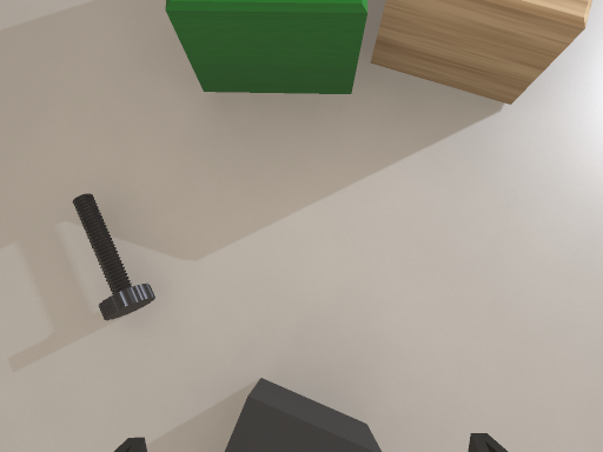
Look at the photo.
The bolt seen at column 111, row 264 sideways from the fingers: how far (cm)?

5.4 centimeters left

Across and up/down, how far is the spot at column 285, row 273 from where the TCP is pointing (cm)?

0.6 centimeters left and 2.2 centimeters up

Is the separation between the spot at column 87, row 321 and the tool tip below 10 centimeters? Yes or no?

Yes

